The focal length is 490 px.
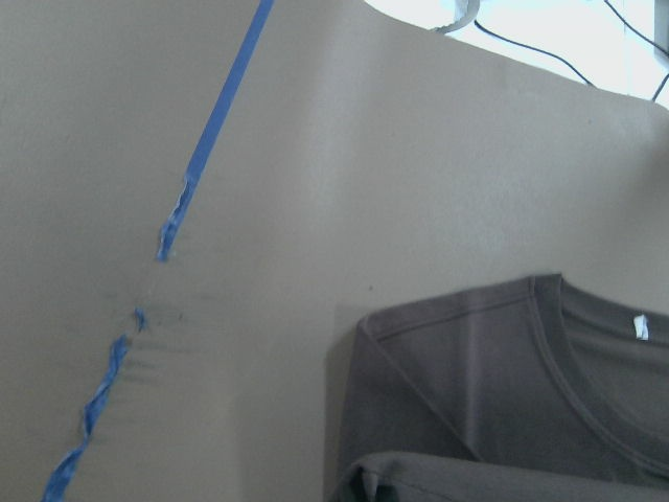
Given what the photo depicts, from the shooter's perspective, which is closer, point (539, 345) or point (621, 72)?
point (539, 345)

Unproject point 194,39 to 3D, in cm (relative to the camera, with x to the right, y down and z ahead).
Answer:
(-10.3, -15.8, 35.7)

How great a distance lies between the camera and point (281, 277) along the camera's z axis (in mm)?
298

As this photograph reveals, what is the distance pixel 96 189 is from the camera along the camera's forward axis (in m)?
0.298

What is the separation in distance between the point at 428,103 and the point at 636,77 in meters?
0.387

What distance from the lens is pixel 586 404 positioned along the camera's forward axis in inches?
11.84

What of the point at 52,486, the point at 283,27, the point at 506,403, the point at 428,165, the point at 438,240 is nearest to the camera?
the point at 52,486

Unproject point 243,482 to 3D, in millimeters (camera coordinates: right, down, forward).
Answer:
(-47, 118, 250)

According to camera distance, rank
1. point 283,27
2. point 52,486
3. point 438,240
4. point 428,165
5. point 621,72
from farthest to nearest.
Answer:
point 621,72
point 283,27
point 428,165
point 438,240
point 52,486

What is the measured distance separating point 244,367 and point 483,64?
311 mm

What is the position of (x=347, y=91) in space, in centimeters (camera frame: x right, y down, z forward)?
(0.9, -12.2, 36.5)

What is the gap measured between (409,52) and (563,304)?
22.8cm

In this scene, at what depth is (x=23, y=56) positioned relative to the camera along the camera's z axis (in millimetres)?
325

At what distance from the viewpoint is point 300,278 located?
0.300m

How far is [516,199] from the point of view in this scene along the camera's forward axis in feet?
1.168

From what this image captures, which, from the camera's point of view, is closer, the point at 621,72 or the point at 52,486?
the point at 52,486

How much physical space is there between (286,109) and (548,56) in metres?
0.397

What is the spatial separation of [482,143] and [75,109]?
0.287m

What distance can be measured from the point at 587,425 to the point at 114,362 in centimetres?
27.9

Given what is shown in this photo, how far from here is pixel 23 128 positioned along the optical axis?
1.000ft

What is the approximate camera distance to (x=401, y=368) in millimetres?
289

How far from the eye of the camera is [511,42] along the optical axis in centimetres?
58.0

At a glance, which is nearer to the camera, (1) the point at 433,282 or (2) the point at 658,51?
(1) the point at 433,282
